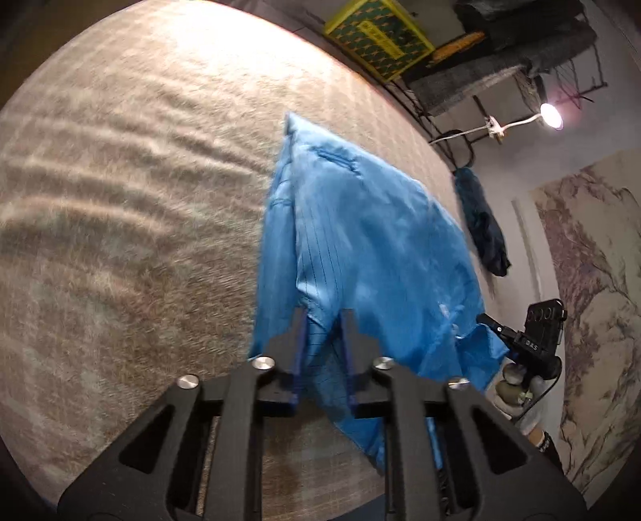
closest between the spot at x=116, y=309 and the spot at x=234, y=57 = The spot at x=116, y=309
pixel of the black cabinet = Not in this picture
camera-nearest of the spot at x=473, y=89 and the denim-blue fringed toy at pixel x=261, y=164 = Not visible
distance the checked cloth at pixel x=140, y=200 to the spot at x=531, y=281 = 156.9 centimetres
